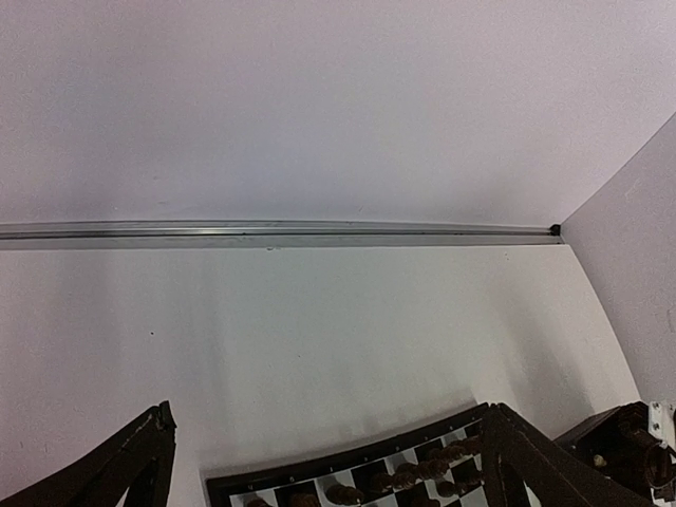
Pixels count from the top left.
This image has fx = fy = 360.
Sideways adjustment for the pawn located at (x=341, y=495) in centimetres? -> right by 1.0 cm
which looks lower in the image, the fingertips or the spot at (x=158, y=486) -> the spot at (x=158, y=486)
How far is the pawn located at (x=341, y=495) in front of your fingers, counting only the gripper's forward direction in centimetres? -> around 5.9 cm
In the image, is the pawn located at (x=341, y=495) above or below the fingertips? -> below
